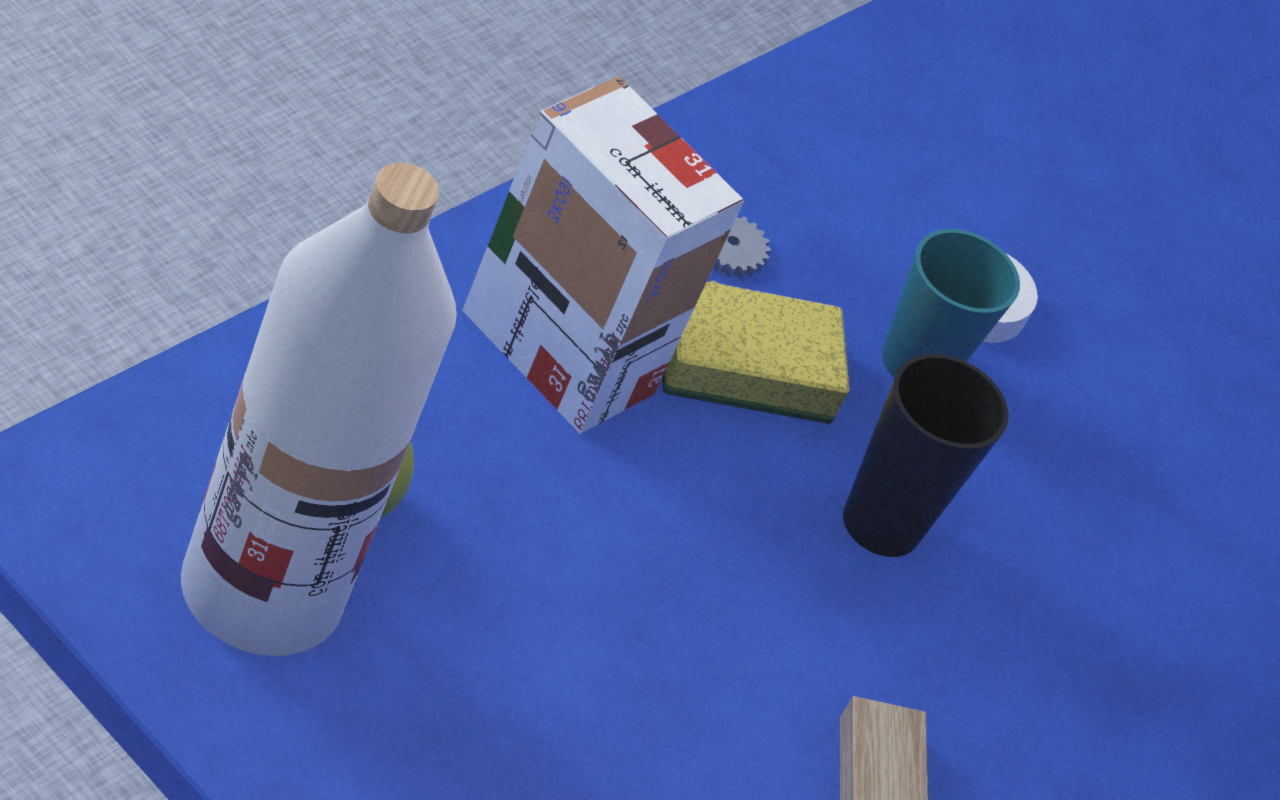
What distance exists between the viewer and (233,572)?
5.744 feet

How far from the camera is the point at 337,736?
1771mm

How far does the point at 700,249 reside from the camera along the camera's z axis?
74.08 inches

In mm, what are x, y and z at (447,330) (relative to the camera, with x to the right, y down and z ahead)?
(-92, -33, 1648)

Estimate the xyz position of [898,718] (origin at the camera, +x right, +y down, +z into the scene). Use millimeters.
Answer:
(139, 172, 1861)

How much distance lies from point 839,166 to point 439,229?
28.5 centimetres

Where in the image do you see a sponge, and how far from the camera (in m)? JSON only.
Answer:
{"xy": [762, 354], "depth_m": 1.996}

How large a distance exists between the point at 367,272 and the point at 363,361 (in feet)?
0.144

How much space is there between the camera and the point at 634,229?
1.854 m

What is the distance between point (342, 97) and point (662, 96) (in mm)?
337

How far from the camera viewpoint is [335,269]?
161.5 cm

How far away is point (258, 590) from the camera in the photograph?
1.752 m

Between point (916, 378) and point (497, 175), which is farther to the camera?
point (497, 175)

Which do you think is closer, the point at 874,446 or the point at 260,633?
the point at 260,633

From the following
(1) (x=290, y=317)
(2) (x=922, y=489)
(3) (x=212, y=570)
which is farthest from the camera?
(2) (x=922, y=489)

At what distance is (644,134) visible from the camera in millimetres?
1884

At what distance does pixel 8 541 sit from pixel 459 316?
12.72 inches

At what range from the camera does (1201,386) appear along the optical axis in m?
2.138
